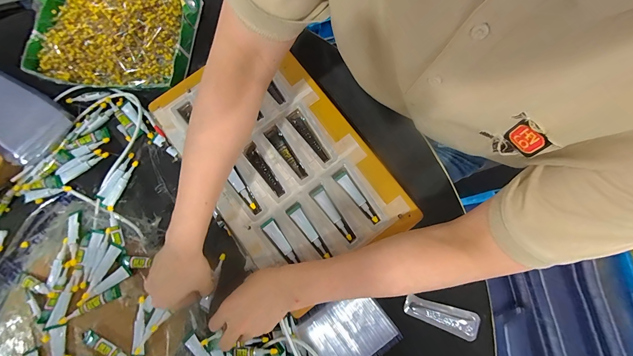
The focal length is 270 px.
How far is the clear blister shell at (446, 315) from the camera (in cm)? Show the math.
Edge pixels: (404, 304), (478, 329)
True size ~ 10.9 cm
Size in pixels = sqrt((478 - 404)**2 + (329 - 304)**2) = 78 px
Depth = focal length * true size / size in pixels = 270 * 10.9 / 78 = 37.7 cm
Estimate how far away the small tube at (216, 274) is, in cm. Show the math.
Edge pixels: (223, 253), (202, 309)
True size ~ 8.8 cm
Size in pixels = sqrt((223 - 202)**2 + (309 - 253)**2) = 60 px
Depth = focal length * true size / size in pixels = 270 * 8.8 / 60 = 39.6 cm
